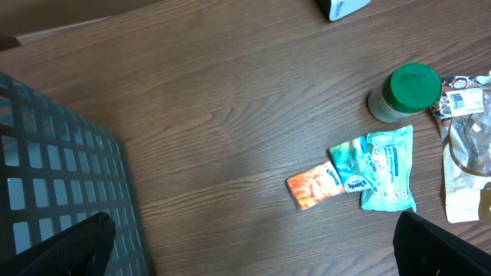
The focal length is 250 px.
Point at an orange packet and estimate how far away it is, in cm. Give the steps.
Location: (316, 184)
Opposite edges: (293, 195), (338, 175)
Apparent size = sqrt((338 - 293)^2 + (195 - 175)^2) = 49 px
Real size: about 7.4 cm
Depth = focal length * real size / apparent size = 250 * 7.4 / 49 = 37.8 cm
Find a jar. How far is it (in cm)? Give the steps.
Location: (410, 92)
Opposite edges: (393, 72), (414, 114)
Apparent size = sqrt((414 - 393)^2 + (114 - 72)^2) = 47 px
Real size: about 6.4 cm
Depth = focal length * real size / apparent size = 250 * 6.4 / 47 = 34.0 cm
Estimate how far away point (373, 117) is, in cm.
41.2
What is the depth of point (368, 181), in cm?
35.0
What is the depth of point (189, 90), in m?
0.452
